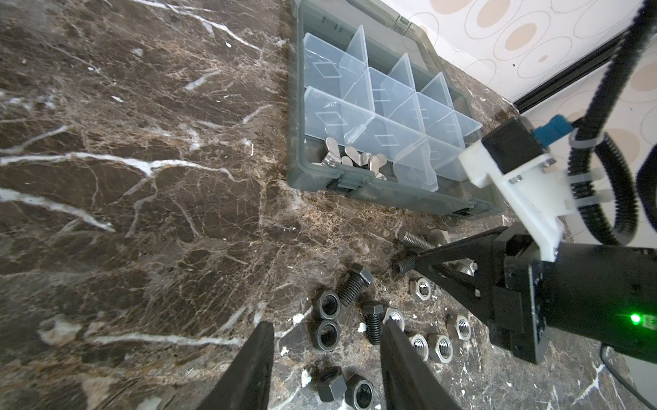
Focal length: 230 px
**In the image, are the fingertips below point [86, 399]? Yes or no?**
no

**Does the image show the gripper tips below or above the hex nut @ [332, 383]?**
above

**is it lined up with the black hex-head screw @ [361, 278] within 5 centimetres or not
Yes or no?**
no

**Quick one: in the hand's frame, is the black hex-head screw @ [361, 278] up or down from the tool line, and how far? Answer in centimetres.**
6.0 down

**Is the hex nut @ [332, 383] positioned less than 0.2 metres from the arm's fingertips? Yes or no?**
yes

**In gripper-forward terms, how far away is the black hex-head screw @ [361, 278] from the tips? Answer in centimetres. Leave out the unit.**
9.3

